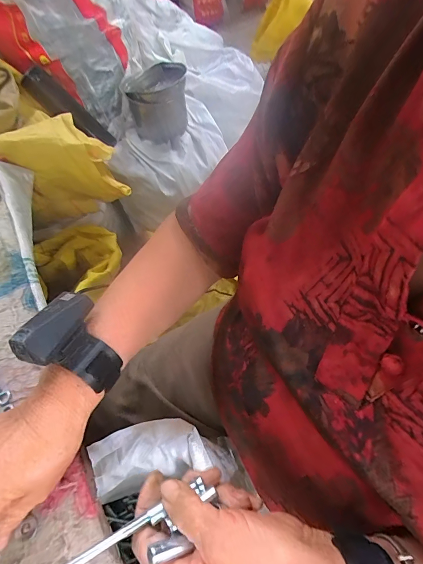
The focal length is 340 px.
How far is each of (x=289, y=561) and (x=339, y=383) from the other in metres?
0.114

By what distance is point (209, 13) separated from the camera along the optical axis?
212.4cm

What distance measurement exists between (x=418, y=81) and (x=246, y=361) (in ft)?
0.837

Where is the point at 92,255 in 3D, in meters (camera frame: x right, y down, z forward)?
(-0.262, -0.058, 0.741)

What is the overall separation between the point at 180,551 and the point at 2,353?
0.268 m

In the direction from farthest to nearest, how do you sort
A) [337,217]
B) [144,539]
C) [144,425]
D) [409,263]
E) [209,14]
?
[209,14] → [144,425] → [144,539] → [337,217] → [409,263]

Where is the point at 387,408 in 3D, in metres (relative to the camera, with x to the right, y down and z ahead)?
(0.109, 0.079, 0.209)

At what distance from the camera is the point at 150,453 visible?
0.373 metres

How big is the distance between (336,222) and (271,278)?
0.058 metres

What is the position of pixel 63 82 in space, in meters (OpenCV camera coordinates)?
(-0.341, -0.458, 0.776)

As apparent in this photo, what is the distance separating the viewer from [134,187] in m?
0.769

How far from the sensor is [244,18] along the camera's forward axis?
224.1 centimetres

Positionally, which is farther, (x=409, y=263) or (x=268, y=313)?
(x=268, y=313)

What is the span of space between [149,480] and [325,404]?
146mm

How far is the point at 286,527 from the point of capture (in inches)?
9.16

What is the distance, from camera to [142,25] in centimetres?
108.0

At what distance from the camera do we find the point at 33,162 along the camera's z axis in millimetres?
572

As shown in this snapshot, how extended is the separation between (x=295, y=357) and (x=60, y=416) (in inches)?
7.63

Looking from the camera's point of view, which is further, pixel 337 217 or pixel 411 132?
pixel 337 217

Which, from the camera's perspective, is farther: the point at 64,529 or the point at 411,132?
the point at 64,529

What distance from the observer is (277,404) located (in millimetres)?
300

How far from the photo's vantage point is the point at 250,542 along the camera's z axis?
0.703 ft

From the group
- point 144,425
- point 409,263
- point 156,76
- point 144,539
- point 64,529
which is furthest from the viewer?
point 156,76
